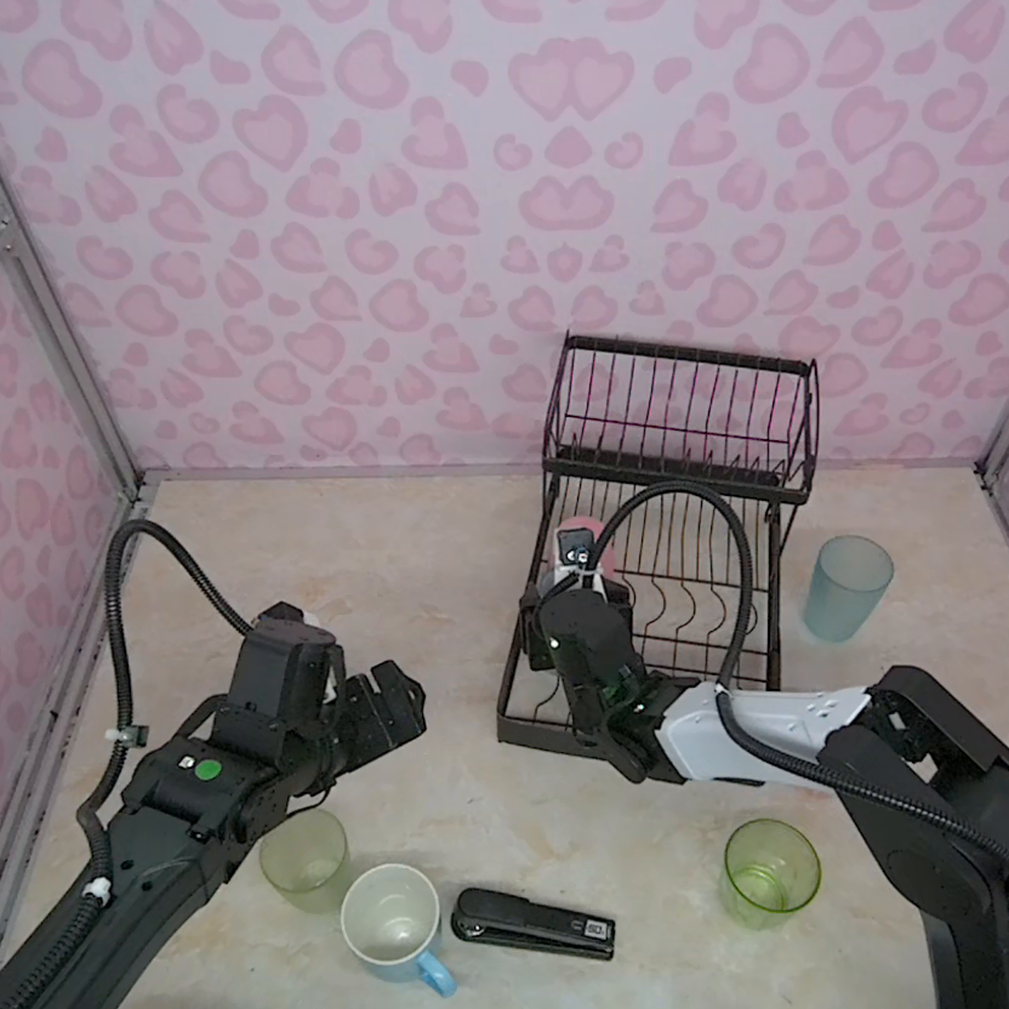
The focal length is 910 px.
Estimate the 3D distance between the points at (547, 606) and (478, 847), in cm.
29.4
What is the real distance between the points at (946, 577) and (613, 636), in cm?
60.4
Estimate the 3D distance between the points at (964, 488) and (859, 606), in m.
0.331
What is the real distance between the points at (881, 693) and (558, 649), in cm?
26.1
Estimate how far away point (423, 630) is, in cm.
107.1
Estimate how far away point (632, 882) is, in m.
0.883
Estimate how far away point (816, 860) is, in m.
0.800
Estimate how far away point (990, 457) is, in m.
1.240
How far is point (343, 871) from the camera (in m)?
0.789
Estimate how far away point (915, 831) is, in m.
0.510
